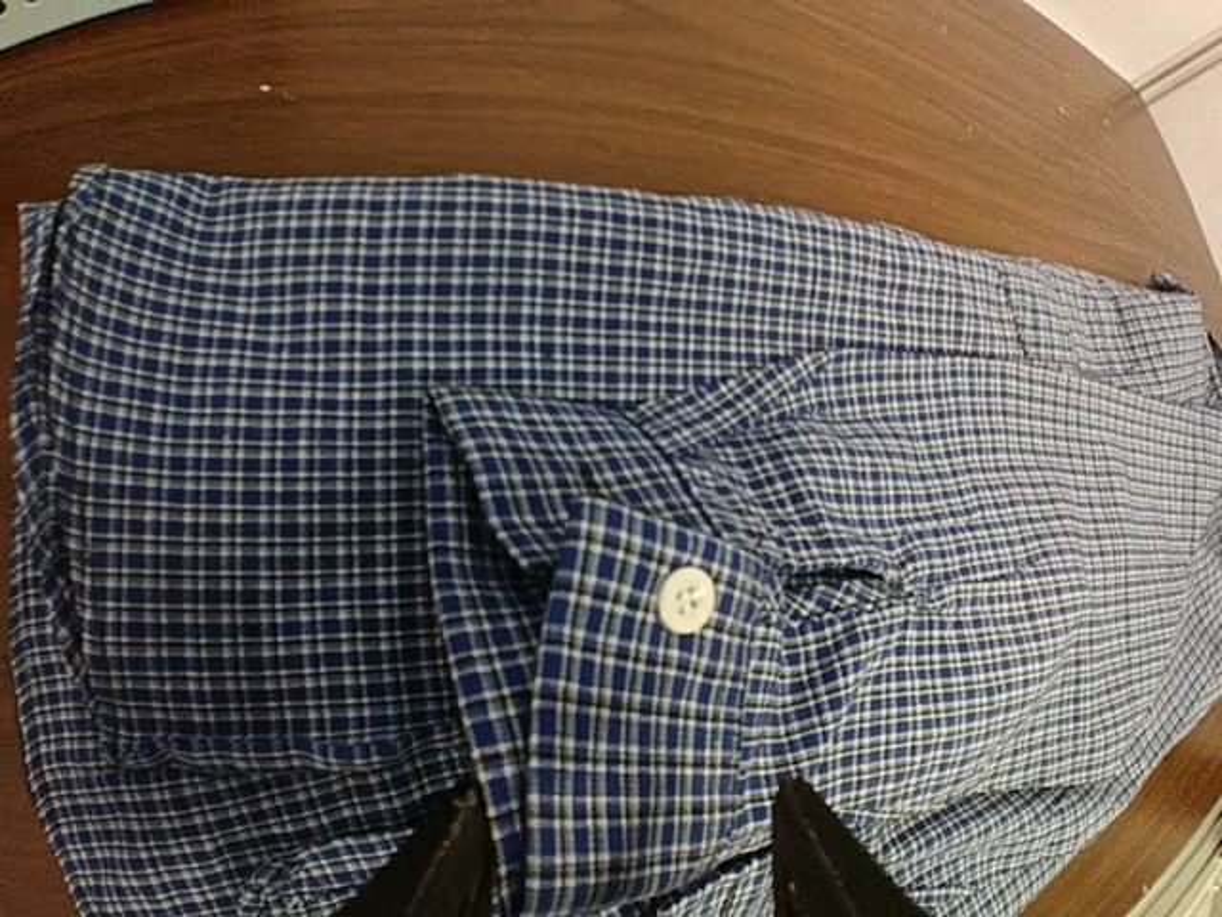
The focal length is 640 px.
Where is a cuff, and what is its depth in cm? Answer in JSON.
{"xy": [631, 744], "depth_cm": 9.9}
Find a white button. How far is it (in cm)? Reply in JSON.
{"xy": [686, 597], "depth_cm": 10.7}
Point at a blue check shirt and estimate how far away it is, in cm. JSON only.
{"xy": [287, 421], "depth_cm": 13.2}
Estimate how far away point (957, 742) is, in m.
0.160
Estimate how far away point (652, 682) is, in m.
0.103
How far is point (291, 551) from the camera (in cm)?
12.8
